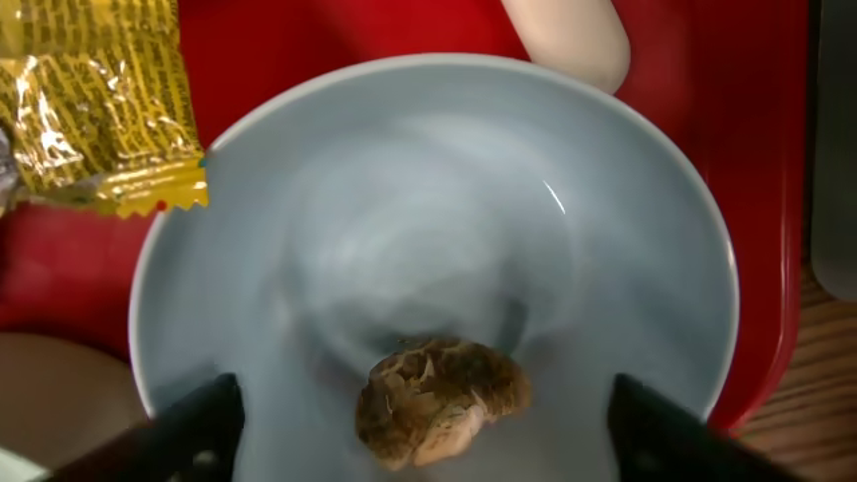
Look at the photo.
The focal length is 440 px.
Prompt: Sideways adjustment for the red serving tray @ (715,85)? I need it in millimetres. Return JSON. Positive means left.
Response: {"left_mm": -77}

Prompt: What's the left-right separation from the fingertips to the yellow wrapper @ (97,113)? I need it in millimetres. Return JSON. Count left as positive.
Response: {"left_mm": 48}

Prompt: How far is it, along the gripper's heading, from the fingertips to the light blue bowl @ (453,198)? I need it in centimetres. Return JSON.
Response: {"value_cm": 4.5}

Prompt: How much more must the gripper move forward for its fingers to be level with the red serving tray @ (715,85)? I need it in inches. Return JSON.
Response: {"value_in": 2.0}

